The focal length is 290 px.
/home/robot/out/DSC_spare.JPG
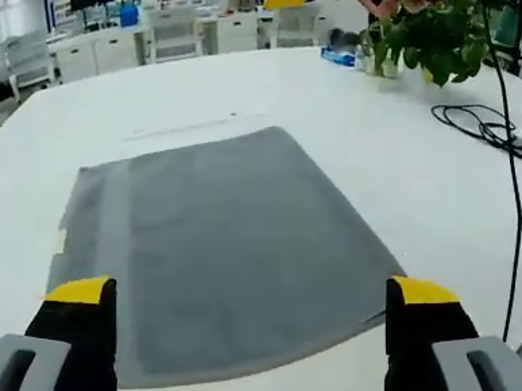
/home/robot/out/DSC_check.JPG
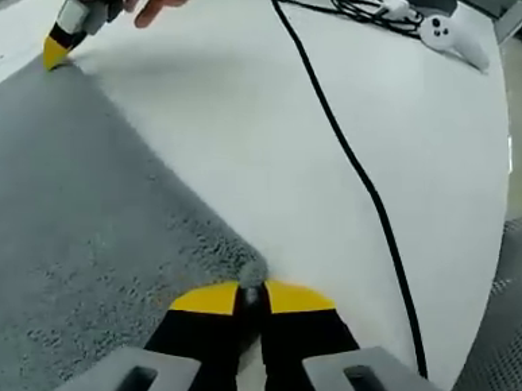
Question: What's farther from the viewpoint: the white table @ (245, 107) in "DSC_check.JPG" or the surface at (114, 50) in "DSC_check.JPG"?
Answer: the surface at (114, 50) in "DSC_check.JPG"

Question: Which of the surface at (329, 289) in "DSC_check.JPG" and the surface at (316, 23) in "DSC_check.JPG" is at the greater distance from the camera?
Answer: the surface at (316, 23) in "DSC_check.JPG"

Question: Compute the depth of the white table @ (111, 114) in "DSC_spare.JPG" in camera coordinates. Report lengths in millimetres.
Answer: about 592 millimetres

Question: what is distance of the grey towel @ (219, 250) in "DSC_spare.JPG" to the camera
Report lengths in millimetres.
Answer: about 304 millimetres

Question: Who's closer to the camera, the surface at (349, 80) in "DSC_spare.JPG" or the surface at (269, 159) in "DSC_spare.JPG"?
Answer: the surface at (269, 159) in "DSC_spare.JPG"

